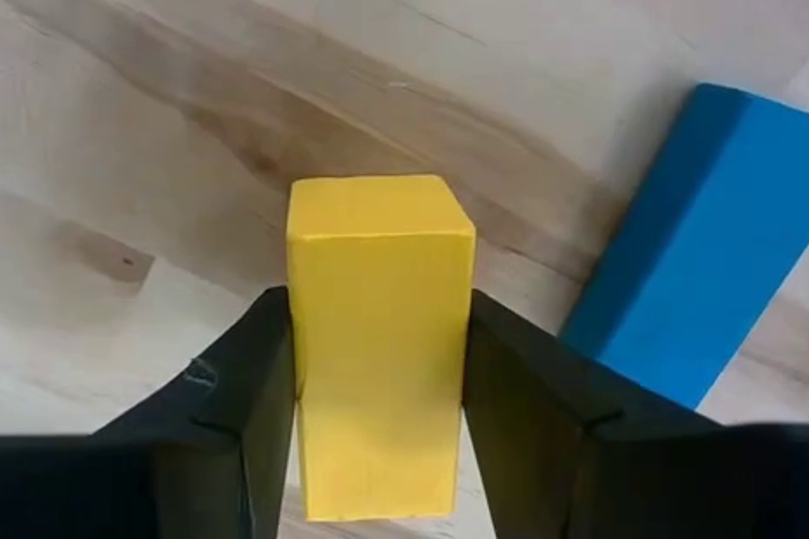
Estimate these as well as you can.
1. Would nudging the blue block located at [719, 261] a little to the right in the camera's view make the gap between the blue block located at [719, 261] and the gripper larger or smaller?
Larger.
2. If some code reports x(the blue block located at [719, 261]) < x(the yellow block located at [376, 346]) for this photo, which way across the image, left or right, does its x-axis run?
Left.
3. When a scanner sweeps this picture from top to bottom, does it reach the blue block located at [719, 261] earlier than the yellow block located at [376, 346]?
Yes.
